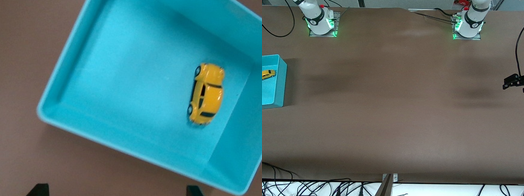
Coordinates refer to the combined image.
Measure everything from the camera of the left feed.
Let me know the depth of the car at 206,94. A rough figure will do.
~384 millimetres.
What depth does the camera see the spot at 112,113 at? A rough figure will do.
~389 millimetres.
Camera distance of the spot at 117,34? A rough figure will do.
~378 millimetres.
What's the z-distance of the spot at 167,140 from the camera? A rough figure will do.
~416 millimetres.
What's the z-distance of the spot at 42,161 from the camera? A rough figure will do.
~371 millimetres.
